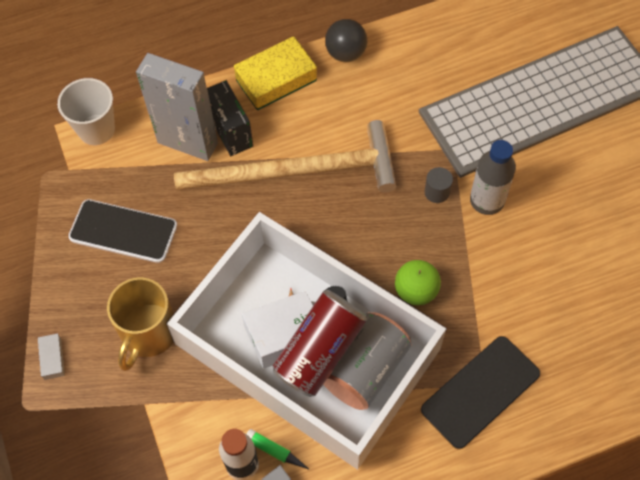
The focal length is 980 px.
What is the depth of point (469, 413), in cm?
127.8
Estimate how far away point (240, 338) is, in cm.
133.5
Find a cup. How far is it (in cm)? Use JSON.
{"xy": [88, 107], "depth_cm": 148.6}
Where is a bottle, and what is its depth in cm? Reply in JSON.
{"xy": [493, 178], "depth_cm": 133.0}
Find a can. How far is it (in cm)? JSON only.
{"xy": [368, 361], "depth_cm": 124.1}
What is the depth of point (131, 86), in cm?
245.7
